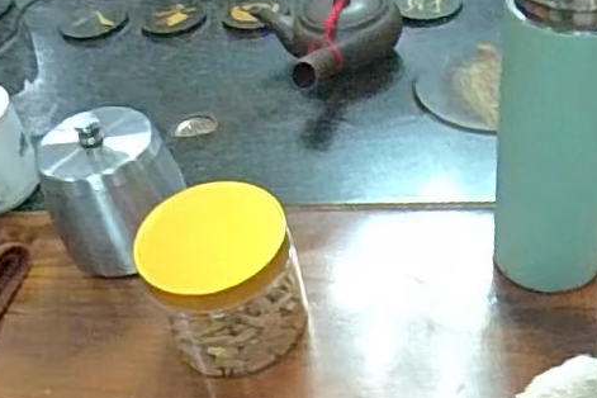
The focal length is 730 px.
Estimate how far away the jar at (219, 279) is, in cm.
42.4
